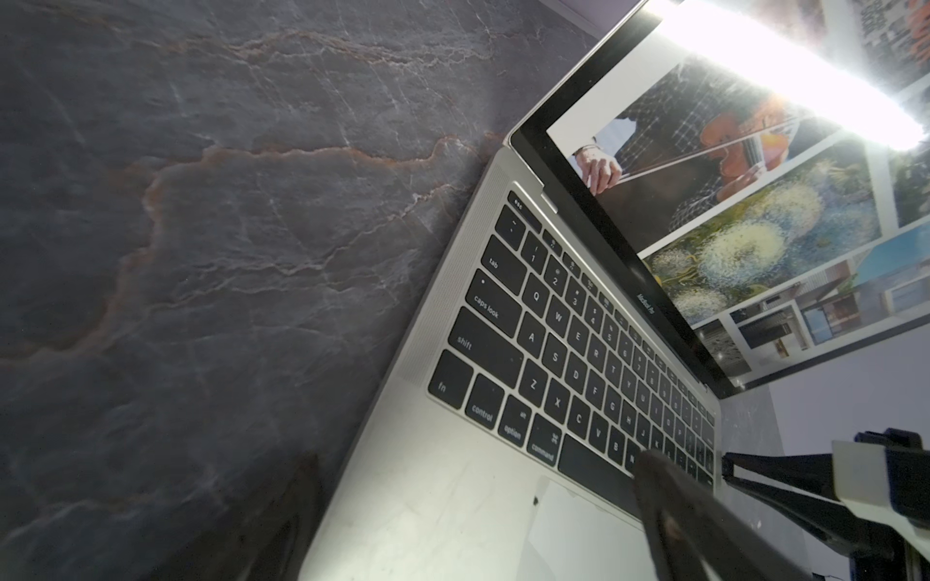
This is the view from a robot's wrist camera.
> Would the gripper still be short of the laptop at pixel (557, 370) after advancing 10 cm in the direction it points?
No
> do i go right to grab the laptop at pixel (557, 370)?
Yes
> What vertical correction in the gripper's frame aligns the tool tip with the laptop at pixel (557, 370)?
Down by 2.3 cm
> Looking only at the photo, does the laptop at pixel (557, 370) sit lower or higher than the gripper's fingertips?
Higher
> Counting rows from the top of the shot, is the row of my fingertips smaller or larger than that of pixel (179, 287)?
Larger
